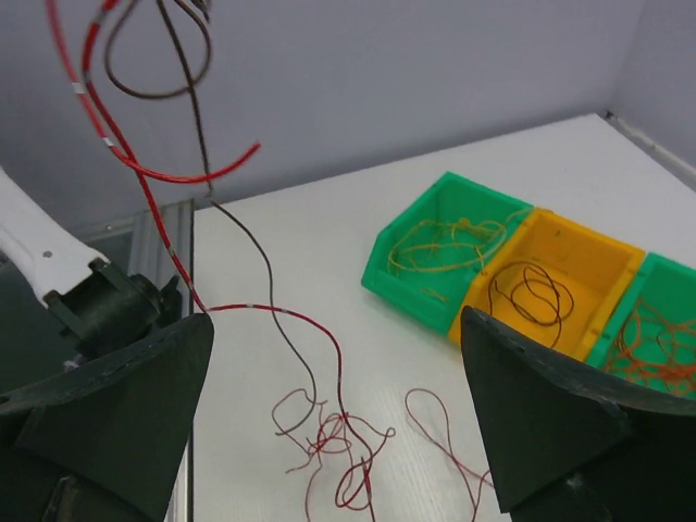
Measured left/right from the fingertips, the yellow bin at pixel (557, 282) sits 0.245 m to the right.
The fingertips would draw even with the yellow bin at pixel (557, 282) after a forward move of 0.218 m.
